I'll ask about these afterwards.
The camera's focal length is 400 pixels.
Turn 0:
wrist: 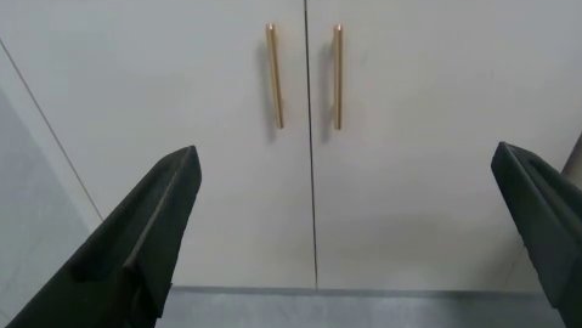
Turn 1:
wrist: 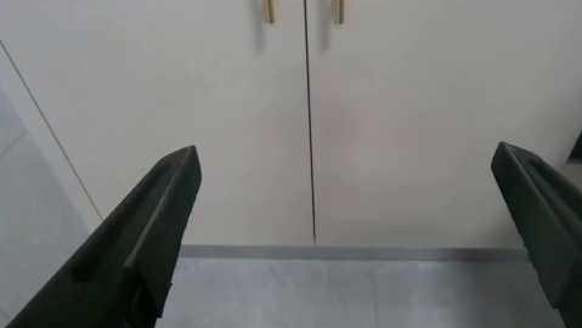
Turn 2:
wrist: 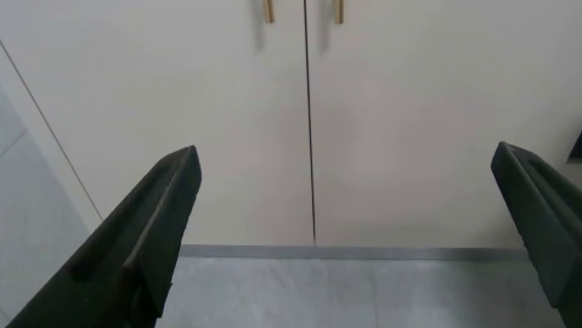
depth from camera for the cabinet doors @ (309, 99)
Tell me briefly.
Depth: 55.9 centimetres.
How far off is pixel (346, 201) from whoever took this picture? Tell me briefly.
67.6 centimetres from the camera.
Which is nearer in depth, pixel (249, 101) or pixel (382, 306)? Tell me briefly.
Pixel (249, 101) is closest.
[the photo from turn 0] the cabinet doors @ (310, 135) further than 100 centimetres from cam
No
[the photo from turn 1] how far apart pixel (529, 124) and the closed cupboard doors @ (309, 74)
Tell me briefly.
Close to 32.7 centimetres.
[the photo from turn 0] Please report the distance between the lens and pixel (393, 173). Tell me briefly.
Roughly 62.9 centimetres.
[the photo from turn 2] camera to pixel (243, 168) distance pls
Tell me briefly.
The depth is 64.9 centimetres.
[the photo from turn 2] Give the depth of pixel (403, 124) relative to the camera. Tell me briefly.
Looks like 57.0 centimetres.
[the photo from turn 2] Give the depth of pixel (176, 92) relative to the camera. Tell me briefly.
57.1 centimetres from the camera.
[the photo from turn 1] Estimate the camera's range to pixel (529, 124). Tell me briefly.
I'd estimate 55.2 centimetres.
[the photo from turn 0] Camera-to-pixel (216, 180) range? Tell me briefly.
Roughly 67.0 centimetres.
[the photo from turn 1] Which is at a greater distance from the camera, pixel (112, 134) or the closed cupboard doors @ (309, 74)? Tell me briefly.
My answer is pixel (112, 134).
